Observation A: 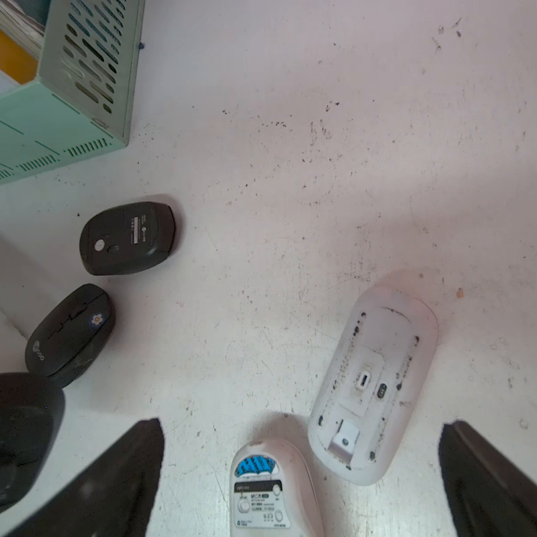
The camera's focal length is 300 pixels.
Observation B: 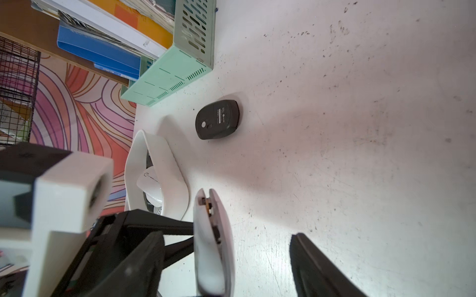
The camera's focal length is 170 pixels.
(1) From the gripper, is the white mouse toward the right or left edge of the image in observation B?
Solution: left
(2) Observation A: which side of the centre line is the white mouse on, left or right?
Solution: right
